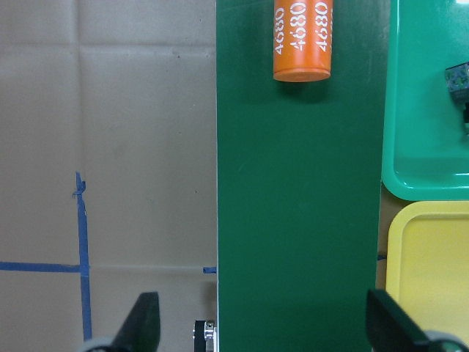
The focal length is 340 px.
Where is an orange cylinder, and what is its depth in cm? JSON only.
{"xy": [302, 22], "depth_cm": 25.5}
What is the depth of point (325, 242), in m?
0.312
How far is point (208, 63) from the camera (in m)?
0.363
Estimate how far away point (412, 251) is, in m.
0.383
